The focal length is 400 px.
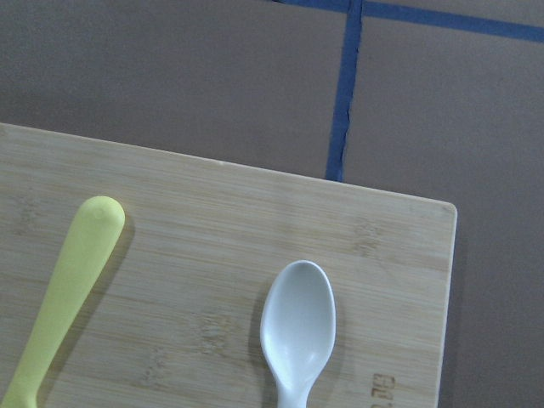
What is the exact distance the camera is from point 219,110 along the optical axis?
0.218m

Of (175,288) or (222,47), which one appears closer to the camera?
(175,288)

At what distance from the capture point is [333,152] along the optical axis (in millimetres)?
215

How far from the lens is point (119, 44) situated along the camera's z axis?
0.224 meters

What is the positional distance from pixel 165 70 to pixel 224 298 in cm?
13.1

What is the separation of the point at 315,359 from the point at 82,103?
181 mm

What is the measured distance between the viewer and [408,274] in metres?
0.188

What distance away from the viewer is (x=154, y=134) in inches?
8.46

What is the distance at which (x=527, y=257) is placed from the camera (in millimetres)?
206

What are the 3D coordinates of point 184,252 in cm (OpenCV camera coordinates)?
(-4.2, 2.2, 18.9)

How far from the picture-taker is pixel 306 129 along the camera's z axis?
0.711 ft

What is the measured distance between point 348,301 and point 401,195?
5.8 cm

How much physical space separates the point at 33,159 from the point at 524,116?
26.1 centimetres

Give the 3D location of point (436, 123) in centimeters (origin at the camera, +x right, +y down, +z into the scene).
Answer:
(9.0, -4.6, 21.8)

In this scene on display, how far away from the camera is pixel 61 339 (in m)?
0.179

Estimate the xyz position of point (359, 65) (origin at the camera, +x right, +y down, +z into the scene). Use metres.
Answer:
(0.049, -0.080, 0.223)

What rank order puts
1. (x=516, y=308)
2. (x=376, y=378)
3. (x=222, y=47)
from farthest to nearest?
(x=222, y=47) > (x=516, y=308) > (x=376, y=378)

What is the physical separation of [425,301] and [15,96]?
241 millimetres

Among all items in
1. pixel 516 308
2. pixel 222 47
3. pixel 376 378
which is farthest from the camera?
pixel 222 47

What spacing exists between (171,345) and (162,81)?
0.460ft

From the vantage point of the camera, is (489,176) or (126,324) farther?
(489,176)

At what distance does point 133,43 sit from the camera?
224mm
